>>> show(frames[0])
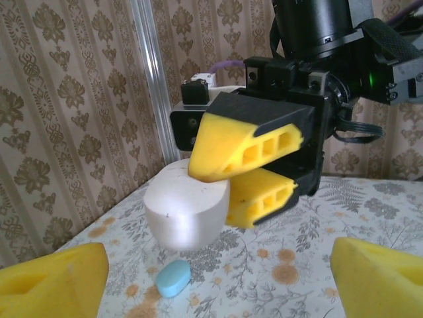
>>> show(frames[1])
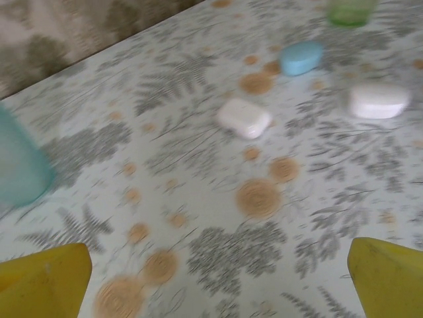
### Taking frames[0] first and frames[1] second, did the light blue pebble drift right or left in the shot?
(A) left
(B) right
(B)

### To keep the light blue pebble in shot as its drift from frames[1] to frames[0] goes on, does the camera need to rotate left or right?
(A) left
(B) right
(A)

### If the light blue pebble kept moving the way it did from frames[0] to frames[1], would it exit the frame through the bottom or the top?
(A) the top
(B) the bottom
(A)

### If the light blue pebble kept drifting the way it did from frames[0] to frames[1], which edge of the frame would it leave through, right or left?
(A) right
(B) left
(A)

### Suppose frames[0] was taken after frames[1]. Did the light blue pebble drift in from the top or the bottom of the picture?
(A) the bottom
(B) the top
(B)

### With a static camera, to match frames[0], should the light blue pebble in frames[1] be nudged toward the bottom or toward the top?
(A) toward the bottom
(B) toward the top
(A)

